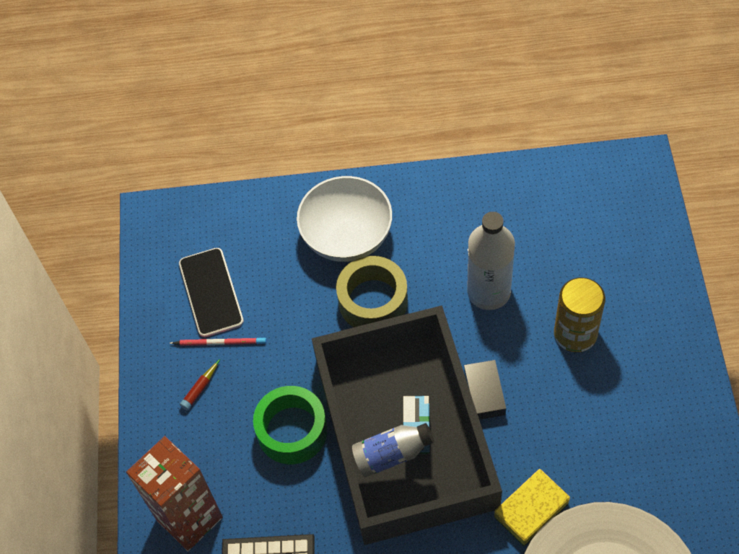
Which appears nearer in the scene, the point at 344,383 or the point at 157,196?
the point at 344,383

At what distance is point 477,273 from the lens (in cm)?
187.7

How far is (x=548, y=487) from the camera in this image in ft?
5.865

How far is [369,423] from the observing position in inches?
73.91

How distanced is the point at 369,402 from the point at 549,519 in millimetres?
317

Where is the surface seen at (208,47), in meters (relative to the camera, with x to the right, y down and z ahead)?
(-0.390, -0.556, 3.084)

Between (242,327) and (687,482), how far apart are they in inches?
27.70

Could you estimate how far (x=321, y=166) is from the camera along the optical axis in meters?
2.895

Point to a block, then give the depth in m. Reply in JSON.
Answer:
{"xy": [486, 389], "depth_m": 1.869}

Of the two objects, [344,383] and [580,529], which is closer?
[580,529]

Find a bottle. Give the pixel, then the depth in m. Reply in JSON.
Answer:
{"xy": [390, 448], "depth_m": 1.754}

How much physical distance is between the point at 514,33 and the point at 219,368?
1448mm

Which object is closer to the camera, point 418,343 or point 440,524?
point 440,524

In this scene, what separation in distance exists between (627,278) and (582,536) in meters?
0.427

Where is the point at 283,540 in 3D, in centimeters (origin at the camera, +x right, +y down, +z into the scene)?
(-12.0, 37.1, 178.6)

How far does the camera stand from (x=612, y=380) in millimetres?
1892

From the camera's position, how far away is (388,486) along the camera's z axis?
71.94 inches

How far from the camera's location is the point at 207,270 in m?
2.015

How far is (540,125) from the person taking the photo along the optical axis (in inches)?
114.81
